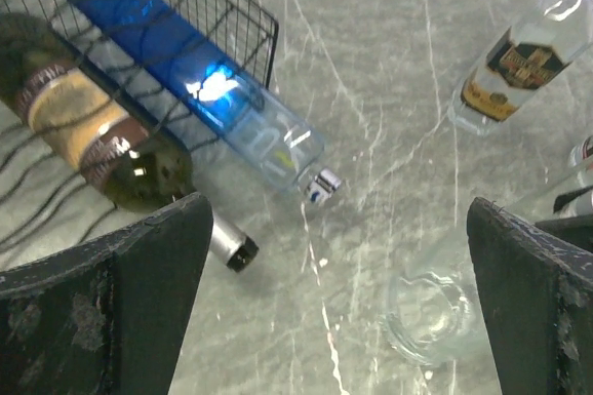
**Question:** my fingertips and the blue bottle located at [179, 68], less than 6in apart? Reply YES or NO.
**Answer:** NO

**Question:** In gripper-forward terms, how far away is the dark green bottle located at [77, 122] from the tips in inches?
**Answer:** Looks like 5.8in.

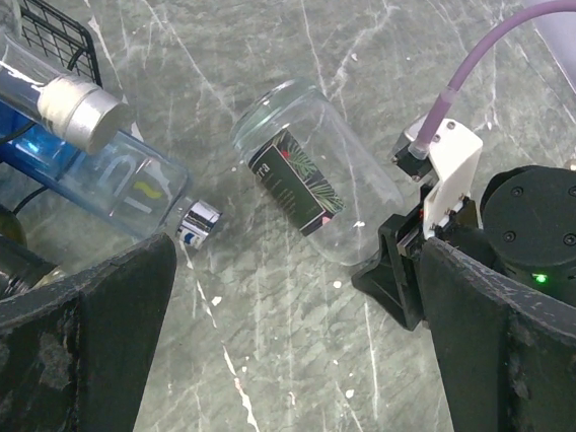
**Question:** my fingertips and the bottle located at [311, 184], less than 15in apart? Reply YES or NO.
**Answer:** YES

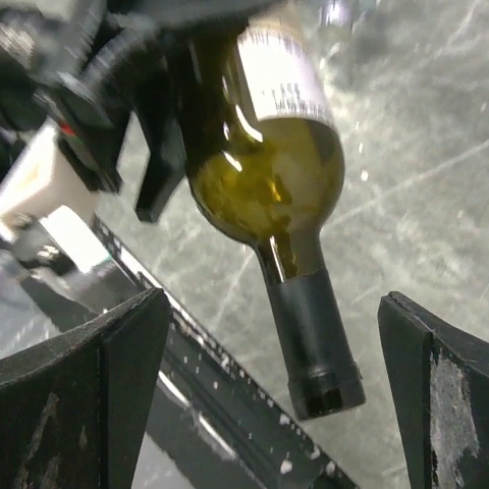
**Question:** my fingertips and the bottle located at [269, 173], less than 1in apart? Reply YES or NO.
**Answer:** NO

